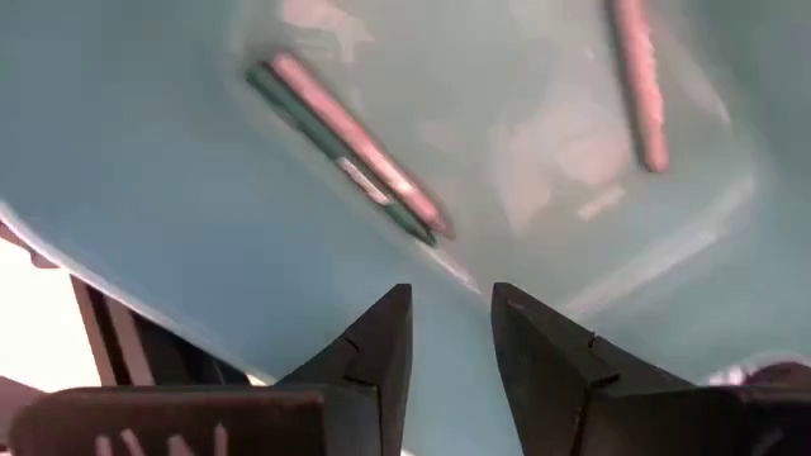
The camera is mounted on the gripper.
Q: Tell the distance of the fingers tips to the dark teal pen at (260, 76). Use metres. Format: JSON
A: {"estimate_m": 0.092}
